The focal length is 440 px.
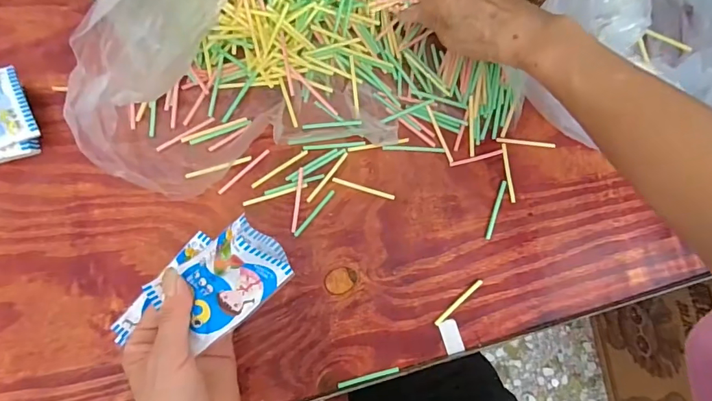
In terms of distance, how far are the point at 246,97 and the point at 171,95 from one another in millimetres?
69

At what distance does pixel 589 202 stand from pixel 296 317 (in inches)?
12.47

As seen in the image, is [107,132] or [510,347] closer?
[107,132]

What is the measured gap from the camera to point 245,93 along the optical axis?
433 millimetres

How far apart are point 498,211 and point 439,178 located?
0.220 feet

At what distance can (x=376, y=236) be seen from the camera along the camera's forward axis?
42.7 centimetres

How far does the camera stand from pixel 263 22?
421 millimetres

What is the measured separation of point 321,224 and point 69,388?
0.844ft

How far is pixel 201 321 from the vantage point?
31.5 centimetres

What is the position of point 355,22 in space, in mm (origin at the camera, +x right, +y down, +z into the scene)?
(-1, -180, 448)

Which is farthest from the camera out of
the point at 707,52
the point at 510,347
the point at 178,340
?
the point at 510,347

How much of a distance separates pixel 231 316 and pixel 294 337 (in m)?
0.107

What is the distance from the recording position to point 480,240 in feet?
1.435

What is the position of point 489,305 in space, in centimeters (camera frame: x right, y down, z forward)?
(12.8, 10.1, 42.5)

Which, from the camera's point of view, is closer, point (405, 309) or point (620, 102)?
point (620, 102)

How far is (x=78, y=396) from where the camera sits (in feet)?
1.250

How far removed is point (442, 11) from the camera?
376 mm

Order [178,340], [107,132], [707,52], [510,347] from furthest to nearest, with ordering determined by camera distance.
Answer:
[510,347] > [707,52] > [107,132] > [178,340]

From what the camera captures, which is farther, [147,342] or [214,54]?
[214,54]

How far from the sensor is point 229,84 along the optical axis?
430mm

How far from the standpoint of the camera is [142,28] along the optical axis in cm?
29.7

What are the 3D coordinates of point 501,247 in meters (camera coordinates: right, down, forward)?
(0.144, 0.046, 0.438)

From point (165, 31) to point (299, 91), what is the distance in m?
0.153
